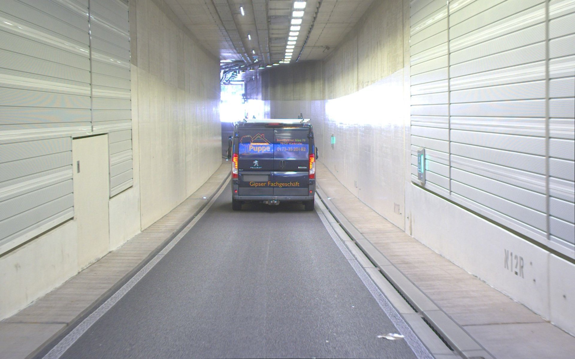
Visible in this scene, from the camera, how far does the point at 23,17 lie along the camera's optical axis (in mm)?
9770

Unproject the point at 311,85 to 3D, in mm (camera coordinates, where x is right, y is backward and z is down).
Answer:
(1476, -57643, -5070)

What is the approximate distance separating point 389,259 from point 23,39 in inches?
279

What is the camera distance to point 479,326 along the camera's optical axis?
9.24 meters

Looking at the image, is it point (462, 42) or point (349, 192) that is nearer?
point (462, 42)

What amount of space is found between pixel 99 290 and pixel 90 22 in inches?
148

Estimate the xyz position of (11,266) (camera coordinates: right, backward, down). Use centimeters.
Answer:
(-246, -923, 81)

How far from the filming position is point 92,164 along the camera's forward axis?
1329 centimetres

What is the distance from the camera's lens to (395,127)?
71.8 ft

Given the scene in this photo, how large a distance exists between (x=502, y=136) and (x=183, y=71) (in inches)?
614

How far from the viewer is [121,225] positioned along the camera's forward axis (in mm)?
15565

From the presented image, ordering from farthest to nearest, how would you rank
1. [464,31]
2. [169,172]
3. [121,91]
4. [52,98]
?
[169,172]
[121,91]
[464,31]
[52,98]

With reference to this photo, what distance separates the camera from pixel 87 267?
1284 cm

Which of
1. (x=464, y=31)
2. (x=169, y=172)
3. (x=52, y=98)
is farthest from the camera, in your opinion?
(x=169, y=172)

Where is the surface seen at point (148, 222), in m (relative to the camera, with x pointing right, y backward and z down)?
(-2.52, -18.92, 0.86)

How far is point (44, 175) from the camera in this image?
10535 mm

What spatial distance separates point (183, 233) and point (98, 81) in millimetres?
6047

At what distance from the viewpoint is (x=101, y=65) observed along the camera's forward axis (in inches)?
554

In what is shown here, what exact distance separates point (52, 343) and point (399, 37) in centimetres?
1378

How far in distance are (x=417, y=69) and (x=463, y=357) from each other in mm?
10400

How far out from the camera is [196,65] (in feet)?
97.1

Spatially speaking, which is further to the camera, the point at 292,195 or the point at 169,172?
the point at 292,195

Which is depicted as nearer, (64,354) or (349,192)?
(64,354)
